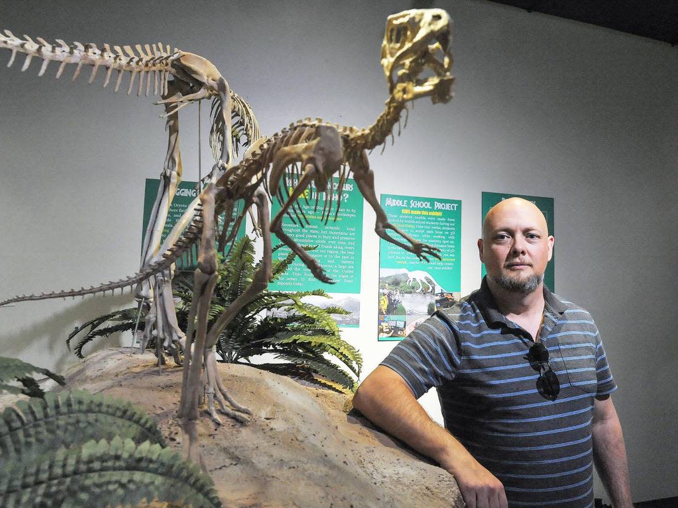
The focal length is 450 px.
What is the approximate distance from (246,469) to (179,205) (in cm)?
193

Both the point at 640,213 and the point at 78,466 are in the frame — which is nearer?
the point at 78,466

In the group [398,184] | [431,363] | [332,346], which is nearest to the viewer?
[431,363]

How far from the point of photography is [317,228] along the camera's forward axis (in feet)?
9.61

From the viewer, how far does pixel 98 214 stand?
2.74m

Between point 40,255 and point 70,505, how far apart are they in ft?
7.78

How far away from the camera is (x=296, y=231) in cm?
291

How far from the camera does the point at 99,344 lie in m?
2.77

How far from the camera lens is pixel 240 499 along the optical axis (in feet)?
3.65

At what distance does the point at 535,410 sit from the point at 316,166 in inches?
41.7

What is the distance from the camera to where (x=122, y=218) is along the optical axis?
277cm

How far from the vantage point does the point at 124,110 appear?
2.81 metres

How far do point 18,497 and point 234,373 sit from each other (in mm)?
1101

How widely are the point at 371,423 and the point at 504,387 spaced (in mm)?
469

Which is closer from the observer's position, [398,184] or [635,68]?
[398,184]

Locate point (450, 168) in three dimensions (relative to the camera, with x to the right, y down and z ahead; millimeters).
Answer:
(793, -612, 3195)

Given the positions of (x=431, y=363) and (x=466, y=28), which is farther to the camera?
(x=466, y=28)

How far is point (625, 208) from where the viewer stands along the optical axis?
3.58 metres

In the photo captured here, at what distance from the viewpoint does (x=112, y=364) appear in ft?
6.74

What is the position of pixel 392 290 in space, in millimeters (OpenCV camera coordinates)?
(358, 243, 2989)

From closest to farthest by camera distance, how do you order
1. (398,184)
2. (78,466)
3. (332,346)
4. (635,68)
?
(78,466) → (332,346) → (398,184) → (635,68)

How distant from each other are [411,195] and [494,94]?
3.42ft

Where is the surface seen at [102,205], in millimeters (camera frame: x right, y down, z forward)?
(-1443, -294, 2748)
